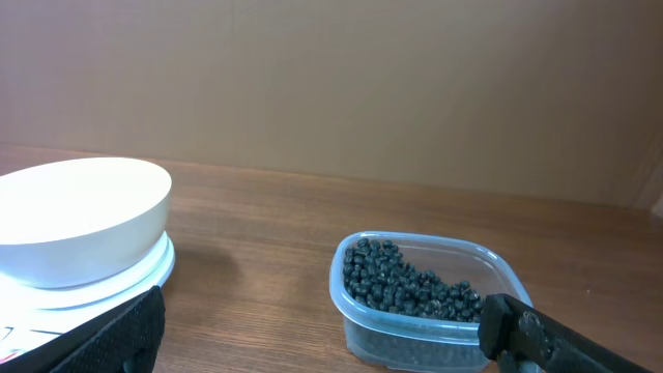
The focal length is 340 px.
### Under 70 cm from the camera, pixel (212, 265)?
yes

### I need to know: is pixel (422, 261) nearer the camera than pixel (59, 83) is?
yes

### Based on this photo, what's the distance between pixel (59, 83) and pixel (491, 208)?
80.3 cm

